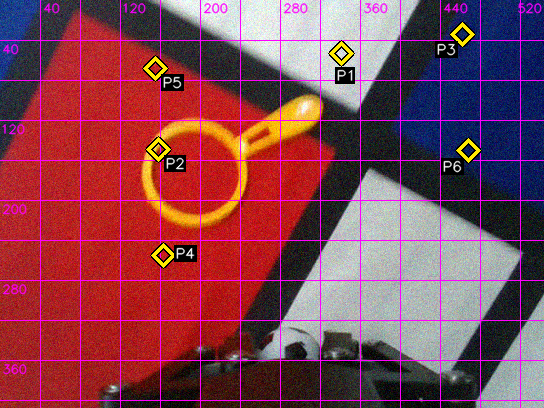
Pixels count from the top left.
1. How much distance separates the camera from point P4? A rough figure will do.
Seen from the camera, point P4 lies at a depth of 303 mm.
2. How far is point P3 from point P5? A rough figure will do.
The real-world distance between point P3 and point P5 is approximately 171 mm.
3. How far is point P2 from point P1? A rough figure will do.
Point P1 lies at a distance from point P2 of about 117 mm.
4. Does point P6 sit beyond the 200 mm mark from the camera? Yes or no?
Yes
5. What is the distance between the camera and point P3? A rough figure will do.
Relative to the camera, point P3 sits at a depth of 272 mm.
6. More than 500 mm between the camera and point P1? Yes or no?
No
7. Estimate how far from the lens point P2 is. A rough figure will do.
The distance between the lens and point P2 is 297 mm.
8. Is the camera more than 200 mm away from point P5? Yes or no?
Yes
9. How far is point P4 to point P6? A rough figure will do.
Taking depth into account, point P4 and point P6 are 183 mm apart.
